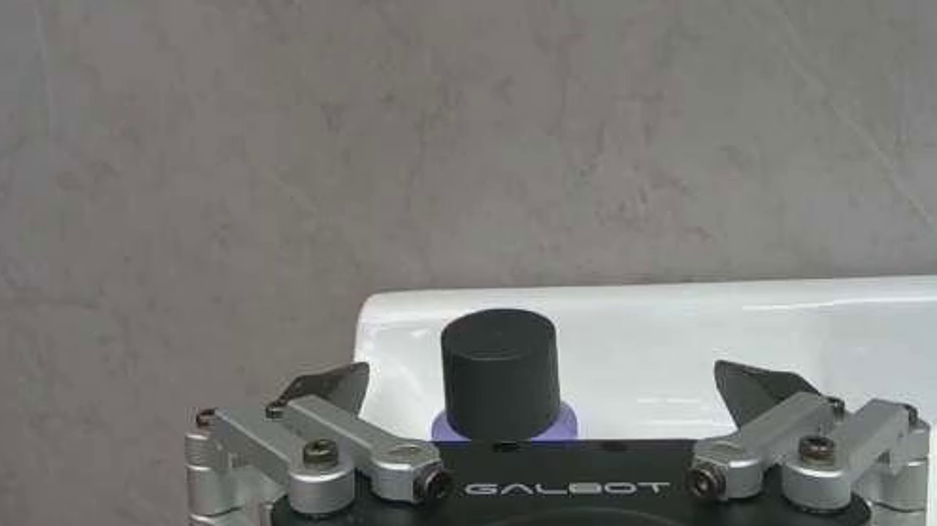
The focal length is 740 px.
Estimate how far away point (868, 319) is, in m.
0.33
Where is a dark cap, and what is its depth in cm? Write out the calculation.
Position in the image: (498, 351)
Endpoints: (443, 378), (556, 371)
Apparent size = √((556 − 443)² + (378 − 371)²) = 113 px
Real size ≈ 3.2 cm
Distance = focal length × real size / apparent size = 740 × 3.2 / 113 = 21.0 cm
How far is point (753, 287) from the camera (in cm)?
34.2
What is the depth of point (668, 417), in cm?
33.3
